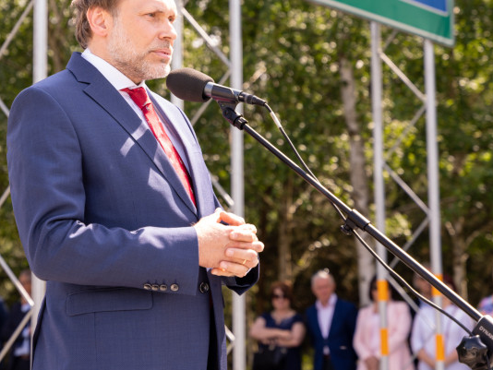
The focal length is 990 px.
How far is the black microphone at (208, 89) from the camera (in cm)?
285.2
